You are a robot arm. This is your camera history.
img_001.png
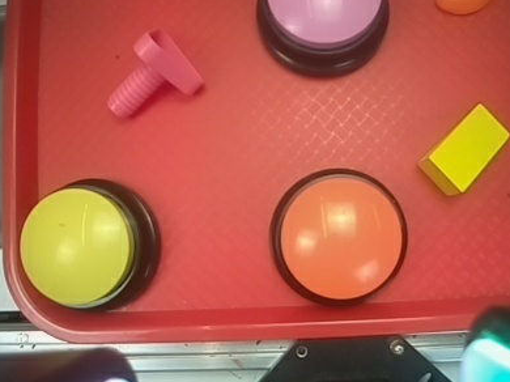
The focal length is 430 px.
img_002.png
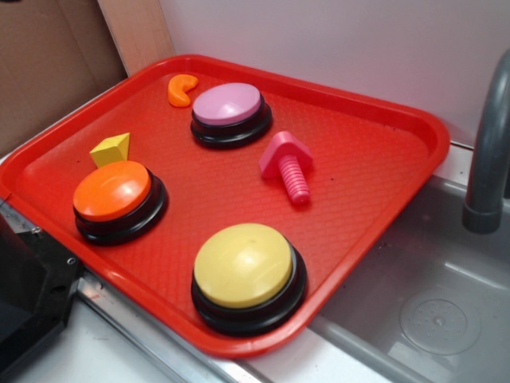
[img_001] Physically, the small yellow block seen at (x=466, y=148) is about 59 millimetres in length.
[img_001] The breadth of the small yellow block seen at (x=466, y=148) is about 31 millimetres.
